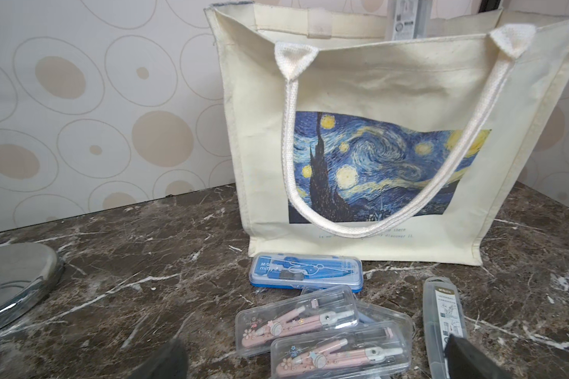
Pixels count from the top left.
- Quick one: fingertip distance to the canvas bag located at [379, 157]? Tell me briefly.
- Around 26.5 cm, I'd say.
- Is the blue-based case located at [278, 270] beyond where the jaws end up after a 29 cm advance along their pointing direction?
- no
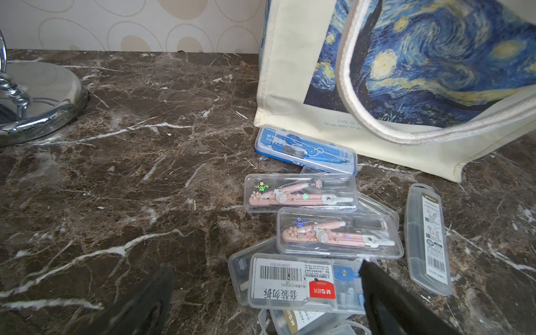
- Quick one: fingertip distance to the barcode label located at [268, 272]? Tell me briefly.
- Around 8.6 cm, I'd say.
- Is the bag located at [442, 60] beyond where the jaws end up after a 9.9 cm advance along their pointing direction?
- yes
